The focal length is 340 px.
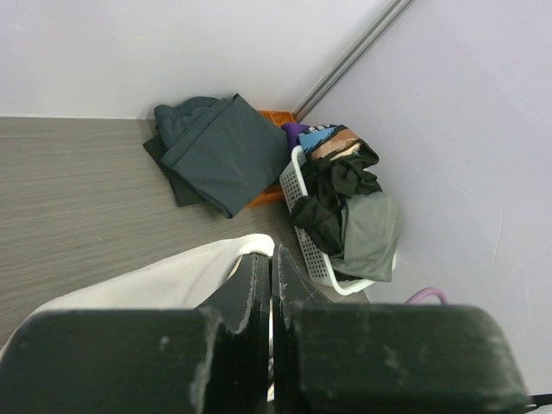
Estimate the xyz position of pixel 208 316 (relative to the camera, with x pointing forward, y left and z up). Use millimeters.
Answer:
(34, 7, -11)

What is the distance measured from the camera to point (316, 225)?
70.8cm

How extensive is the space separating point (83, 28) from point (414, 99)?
67.6 centimetres

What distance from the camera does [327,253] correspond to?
2.351 feet

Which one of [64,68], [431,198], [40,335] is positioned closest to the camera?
[40,335]

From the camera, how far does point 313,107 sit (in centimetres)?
100.5

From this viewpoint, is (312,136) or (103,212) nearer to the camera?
(103,212)

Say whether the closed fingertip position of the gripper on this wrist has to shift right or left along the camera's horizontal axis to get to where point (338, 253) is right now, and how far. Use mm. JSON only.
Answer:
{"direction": "right", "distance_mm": 132}

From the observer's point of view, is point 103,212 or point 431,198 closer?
point 103,212

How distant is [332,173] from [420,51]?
35.0cm

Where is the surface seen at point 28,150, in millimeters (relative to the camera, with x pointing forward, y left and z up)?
(592, 439, 103)

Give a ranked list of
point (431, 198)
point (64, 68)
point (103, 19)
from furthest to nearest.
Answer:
point (431, 198) > point (64, 68) > point (103, 19)

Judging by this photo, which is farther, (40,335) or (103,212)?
(103,212)

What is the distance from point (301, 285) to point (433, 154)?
0.78m

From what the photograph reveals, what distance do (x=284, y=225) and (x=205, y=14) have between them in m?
0.49

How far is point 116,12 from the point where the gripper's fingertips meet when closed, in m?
0.55

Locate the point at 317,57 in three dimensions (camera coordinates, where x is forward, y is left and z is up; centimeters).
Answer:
(84.4, -10.2, 37.9)

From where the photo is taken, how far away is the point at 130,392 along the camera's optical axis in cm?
2.9

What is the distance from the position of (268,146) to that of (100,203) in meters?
0.39

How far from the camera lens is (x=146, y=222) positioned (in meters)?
0.65

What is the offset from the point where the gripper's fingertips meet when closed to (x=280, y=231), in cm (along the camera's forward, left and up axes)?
(68.8, -1.3, -3.8)

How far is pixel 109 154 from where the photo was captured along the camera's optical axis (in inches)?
26.64

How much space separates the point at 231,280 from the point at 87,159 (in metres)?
0.66

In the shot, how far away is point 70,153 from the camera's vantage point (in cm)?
63.3

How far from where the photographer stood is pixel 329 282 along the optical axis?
2.400 ft

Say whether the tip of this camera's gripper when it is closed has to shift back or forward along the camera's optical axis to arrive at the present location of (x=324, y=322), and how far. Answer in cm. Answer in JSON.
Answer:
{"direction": "back", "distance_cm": 11.6}

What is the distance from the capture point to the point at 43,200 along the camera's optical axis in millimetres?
567
